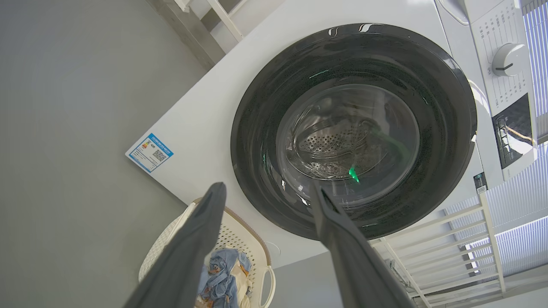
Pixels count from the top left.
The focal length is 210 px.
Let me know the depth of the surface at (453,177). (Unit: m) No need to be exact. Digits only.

0.41

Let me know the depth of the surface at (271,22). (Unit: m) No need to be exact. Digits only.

0.33

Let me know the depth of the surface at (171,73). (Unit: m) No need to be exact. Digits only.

0.85

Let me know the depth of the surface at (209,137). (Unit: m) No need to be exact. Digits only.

0.45

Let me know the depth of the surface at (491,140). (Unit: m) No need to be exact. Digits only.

0.41

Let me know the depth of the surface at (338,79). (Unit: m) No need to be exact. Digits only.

0.36

